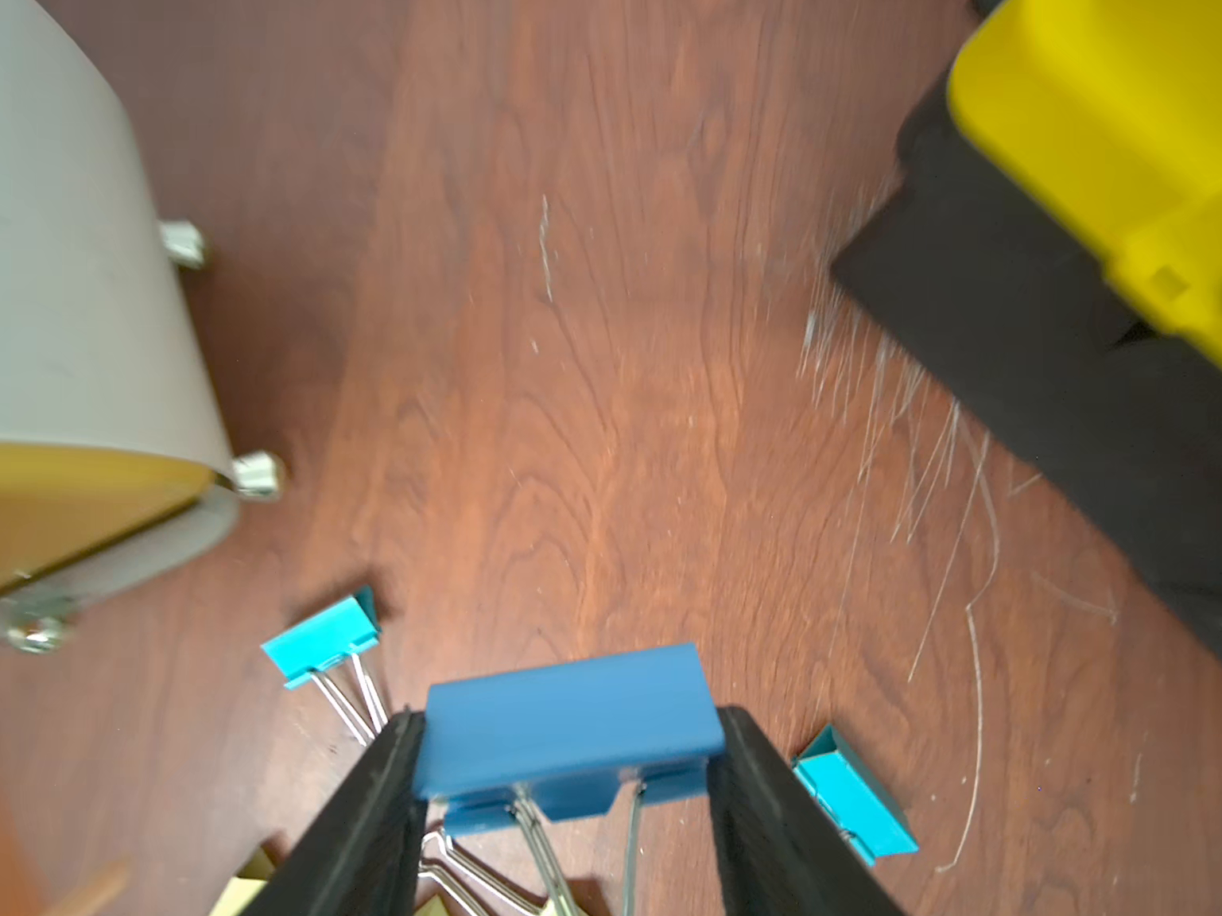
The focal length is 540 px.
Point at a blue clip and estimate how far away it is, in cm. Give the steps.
Pixel: (567, 731)
Edges: (553, 667), (578, 816)
Size in the image = sqrt((578 - 553)**2 + (816 - 667)**2) = 151 px
True size ~ 2.5 cm
Distance = focal length * true size / size in the image = 540 * 2.5 / 151 = 8.9 cm
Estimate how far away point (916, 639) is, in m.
0.260
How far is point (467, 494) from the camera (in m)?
0.278
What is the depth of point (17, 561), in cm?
16.7
